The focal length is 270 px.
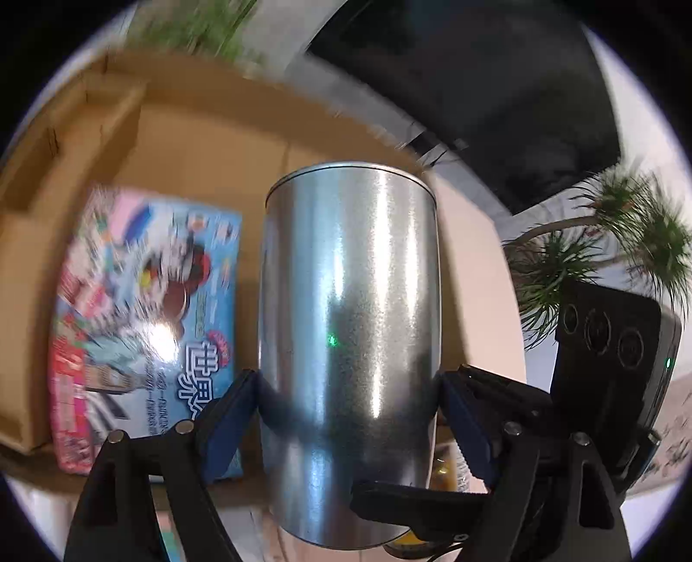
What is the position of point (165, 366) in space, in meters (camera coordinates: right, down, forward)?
(-0.096, 0.037, 0.112)

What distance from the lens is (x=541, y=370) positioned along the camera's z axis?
1251mm

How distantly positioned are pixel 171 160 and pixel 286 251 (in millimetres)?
182

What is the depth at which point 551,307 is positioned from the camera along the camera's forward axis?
98.5 centimetres

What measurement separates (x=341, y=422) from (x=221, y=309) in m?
0.10

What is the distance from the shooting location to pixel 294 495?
8.3 centimetres

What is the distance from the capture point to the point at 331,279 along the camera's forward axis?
90mm

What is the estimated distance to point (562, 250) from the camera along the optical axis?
92.0cm

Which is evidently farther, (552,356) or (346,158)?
(552,356)

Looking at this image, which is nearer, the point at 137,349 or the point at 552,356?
the point at 137,349

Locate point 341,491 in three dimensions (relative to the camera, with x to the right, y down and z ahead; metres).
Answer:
(-0.002, 0.072, 0.079)

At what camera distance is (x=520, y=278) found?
3.471ft

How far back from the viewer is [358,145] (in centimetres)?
26.3

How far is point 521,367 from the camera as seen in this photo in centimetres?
55.0

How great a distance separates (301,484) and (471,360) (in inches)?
14.13

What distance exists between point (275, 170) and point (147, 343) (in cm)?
20.2

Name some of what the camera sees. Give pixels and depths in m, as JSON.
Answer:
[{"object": "colourful flat package", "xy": [147, 319], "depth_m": 0.112}, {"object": "open cardboard box", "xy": [207, 129], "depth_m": 0.200}]

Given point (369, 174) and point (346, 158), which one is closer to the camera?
point (369, 174)
